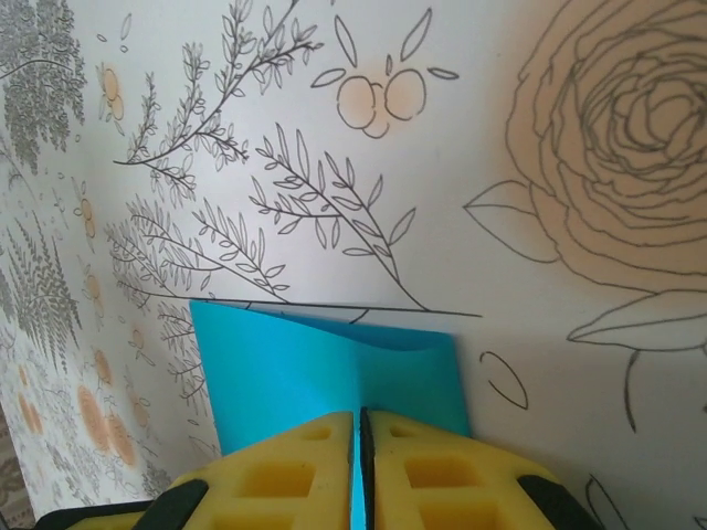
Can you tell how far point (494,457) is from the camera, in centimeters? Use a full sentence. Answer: The depth at point (494,457) is 6.8 cm.
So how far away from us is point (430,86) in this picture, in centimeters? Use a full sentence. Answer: The camera sees point (430,86) at a depth of 6.8 cm.
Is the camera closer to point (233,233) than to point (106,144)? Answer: yep
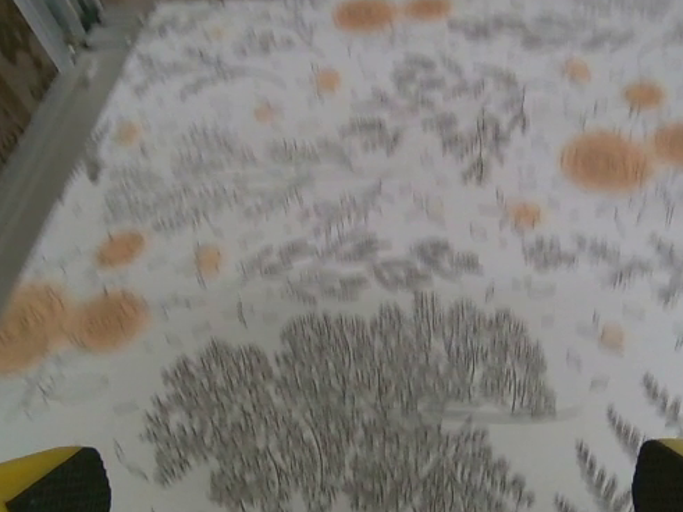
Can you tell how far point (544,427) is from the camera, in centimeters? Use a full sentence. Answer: The depth at point (544,427) is 19.2 cm.
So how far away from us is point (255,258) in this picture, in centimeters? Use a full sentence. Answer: The camera sees point (255,258) at a depth of 25.1 cm.
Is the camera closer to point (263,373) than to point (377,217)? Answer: yep
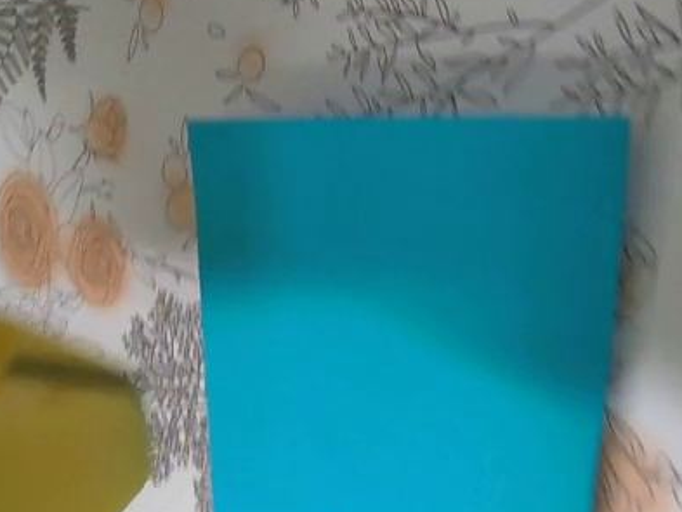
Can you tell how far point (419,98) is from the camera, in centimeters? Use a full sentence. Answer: The depth at point (419,98) is 13.8 cm.
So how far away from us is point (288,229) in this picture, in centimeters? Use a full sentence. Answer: The camera sees point (288,229) at a depth of 15.2 cm.
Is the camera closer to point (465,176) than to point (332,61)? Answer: yep
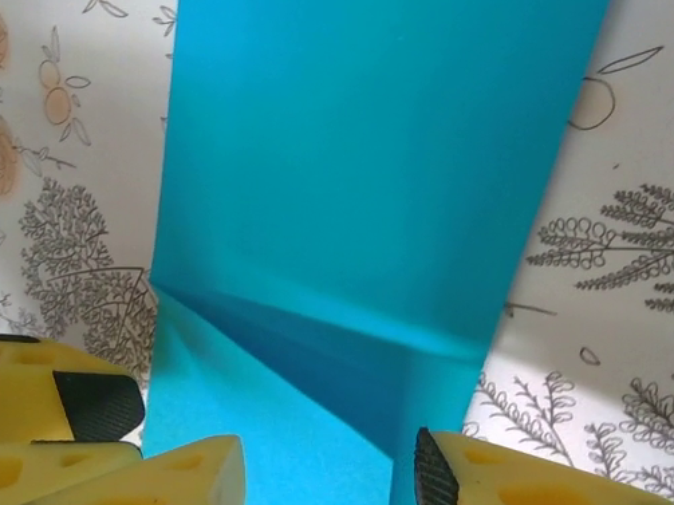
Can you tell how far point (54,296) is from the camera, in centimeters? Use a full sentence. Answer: The depth at point (54,296) is 18.2 cm.
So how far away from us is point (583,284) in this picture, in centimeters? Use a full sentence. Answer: The camera sees point (583,284) at a depth of 10.2 cm.
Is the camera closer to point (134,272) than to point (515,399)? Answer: nope
